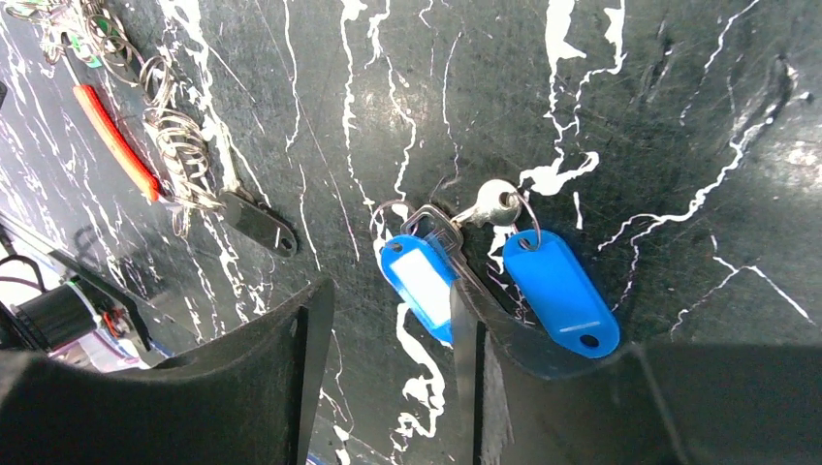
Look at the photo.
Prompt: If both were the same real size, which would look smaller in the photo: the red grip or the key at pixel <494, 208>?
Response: the red grip

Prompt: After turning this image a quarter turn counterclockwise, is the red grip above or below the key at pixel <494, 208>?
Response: below

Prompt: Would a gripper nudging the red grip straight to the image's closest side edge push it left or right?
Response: left

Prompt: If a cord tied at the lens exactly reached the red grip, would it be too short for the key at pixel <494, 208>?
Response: no

